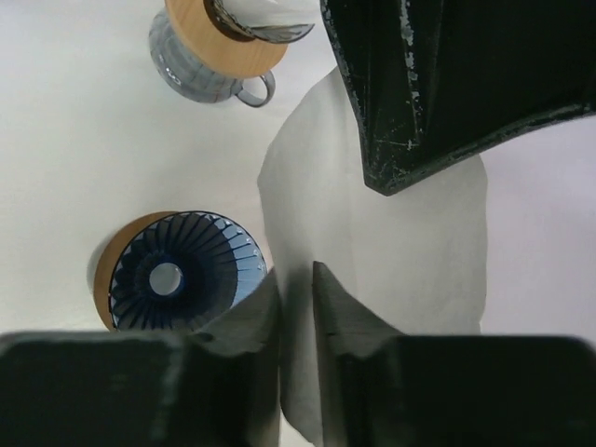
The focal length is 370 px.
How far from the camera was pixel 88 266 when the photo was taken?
0.348m

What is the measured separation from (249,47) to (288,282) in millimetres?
269

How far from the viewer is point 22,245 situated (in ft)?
1.046

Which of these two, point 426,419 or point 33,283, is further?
point 33,283

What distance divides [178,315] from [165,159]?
195 millimetres

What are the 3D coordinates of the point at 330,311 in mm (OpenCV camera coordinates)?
(7, 21, 90)

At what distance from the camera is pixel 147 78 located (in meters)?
0.382

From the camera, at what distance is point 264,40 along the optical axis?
0.941 ft

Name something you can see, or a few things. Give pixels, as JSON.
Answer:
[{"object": "wooden ring", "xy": [229, 55]}, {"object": "wooden collar", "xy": [106, 272]}]

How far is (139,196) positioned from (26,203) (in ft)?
0.311

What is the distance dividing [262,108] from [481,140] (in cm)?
40.3

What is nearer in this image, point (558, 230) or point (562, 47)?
point (562, 47)

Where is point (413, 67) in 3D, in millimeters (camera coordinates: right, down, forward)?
(29, -42, 96)

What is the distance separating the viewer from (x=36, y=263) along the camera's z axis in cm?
32.4

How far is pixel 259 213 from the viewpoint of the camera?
455 millimetres

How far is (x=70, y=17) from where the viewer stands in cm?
34.2

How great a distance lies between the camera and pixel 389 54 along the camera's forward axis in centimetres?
10.0

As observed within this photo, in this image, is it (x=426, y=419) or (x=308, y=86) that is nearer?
(x=426, y=419)
